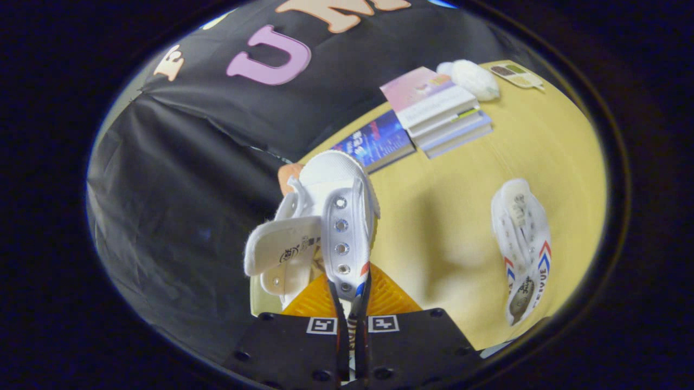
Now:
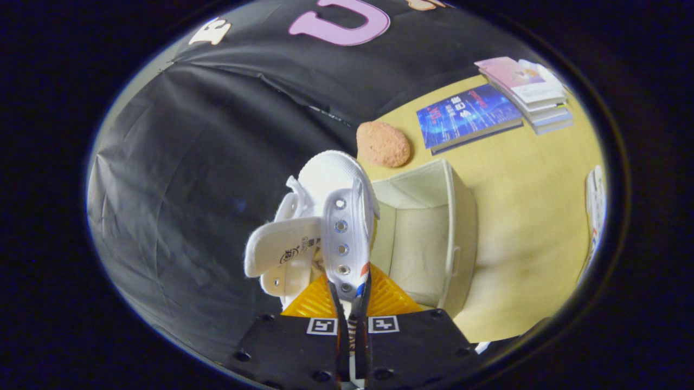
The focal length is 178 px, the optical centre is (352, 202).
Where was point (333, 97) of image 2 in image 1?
[266, 137]
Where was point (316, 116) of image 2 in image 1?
[256, 156]
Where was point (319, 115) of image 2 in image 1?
[258, 155]
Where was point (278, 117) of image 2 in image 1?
[221, 159]
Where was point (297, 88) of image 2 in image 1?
[237, 130]
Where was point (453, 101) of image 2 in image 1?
[355, 136]
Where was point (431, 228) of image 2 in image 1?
hidden
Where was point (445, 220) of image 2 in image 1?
hidden
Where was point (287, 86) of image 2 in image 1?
[229, 128]
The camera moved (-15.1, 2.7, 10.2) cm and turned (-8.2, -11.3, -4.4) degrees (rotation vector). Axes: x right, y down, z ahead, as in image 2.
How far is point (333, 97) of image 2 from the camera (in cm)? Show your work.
Same point in image 1: (266, 137)
Lens distortion: too large to triangulate
Depth ≈ 64.2 cm
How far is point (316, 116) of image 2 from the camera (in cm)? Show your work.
Same point in image 1: (256, 156)
Lens distortion: too large to triangulate
Depth ≈ 71.7 cm
